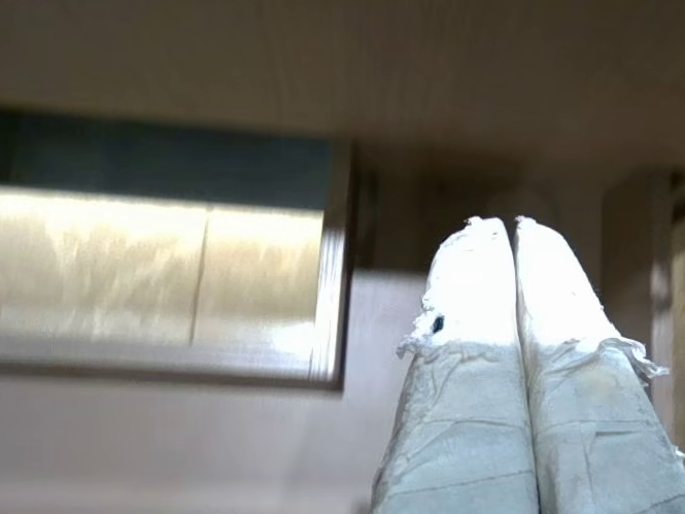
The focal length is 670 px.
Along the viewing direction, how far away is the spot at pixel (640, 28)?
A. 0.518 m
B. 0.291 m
B

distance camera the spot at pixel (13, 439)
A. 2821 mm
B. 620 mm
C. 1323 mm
B

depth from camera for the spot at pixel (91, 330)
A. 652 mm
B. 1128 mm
A

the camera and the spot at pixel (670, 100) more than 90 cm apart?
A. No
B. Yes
A

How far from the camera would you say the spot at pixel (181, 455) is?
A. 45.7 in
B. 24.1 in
B

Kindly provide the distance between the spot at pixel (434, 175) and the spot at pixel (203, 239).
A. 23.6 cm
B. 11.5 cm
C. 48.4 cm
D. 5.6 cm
A

